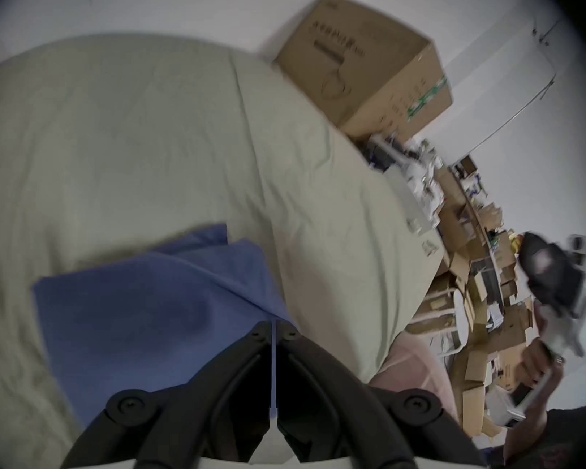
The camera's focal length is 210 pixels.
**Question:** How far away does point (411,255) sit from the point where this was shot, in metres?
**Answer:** 0.533 metres

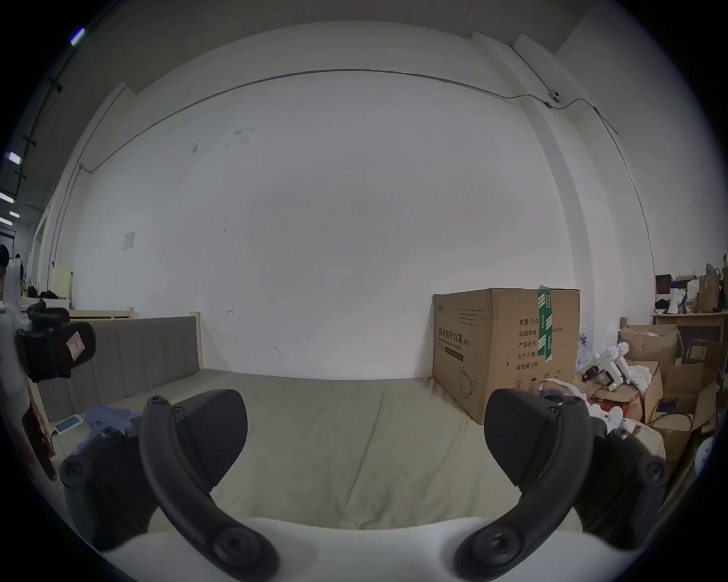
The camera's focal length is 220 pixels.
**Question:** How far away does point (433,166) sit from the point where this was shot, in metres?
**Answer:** 1.303 metres

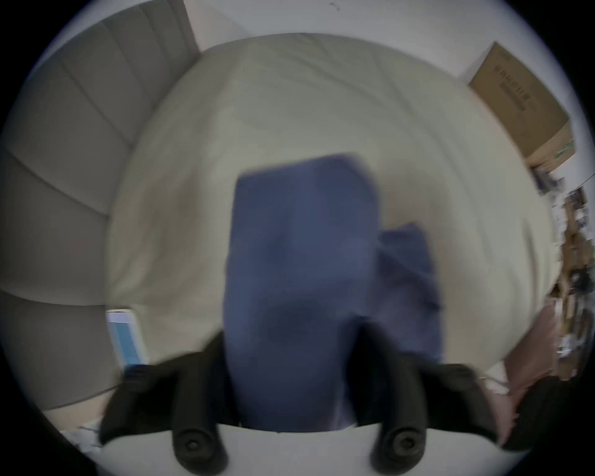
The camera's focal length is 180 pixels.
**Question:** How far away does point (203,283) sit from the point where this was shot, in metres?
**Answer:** 0.174 metres

